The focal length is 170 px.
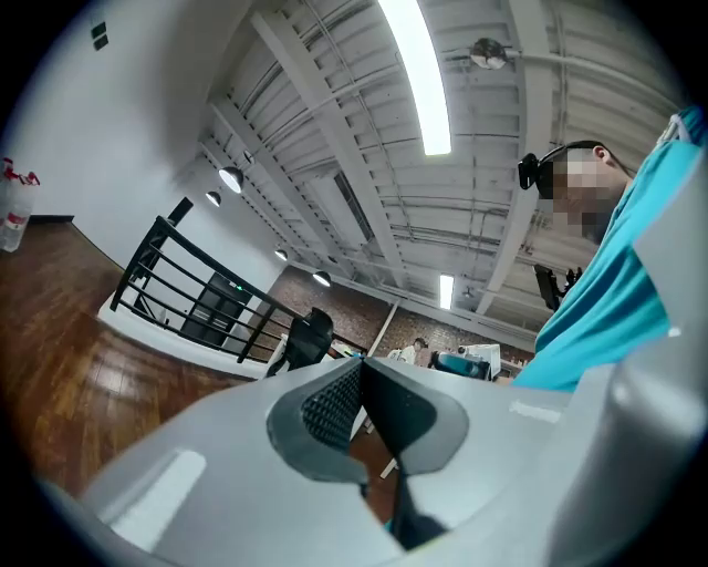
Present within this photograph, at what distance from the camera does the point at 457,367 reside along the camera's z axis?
0.309m

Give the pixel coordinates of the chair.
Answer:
[301,338]
